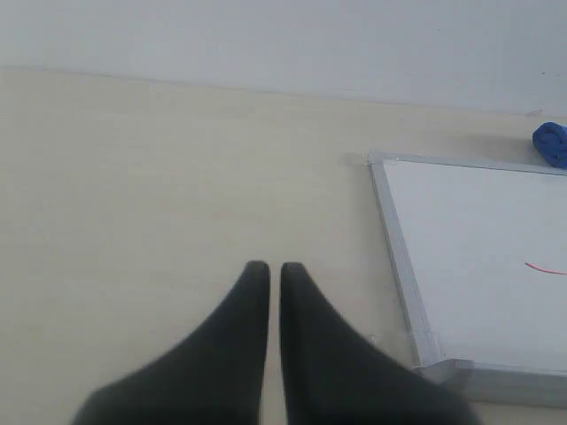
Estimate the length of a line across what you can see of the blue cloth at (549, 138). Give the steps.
Physical size ~ 5.0 cm
Edge pixels: (549, 122), (549, 163)
Apparent size = 163 - 122 = 41 px
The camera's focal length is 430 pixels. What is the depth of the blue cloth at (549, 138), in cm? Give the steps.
Distance from the camera = focal length * physical size / apparent size = 430 * 5.0 / 41 = 52.4 cm
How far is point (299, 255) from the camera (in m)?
0.354
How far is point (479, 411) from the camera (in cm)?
26.0
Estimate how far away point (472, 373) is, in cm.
26.4
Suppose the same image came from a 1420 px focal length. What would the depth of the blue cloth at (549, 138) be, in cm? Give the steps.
Distance from the camera = focal length * physical size / apparent size = 1420 * 5.0 / 41 = 173.2 cm
